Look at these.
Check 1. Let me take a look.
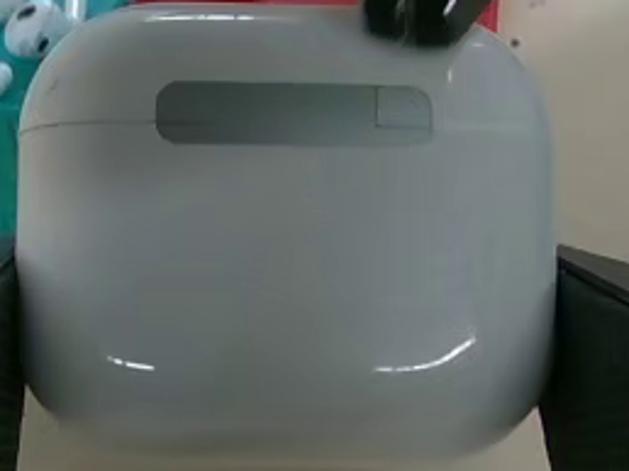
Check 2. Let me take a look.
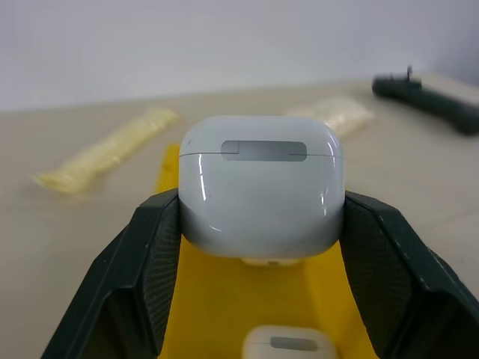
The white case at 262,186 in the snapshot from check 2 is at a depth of 3.4 inches.
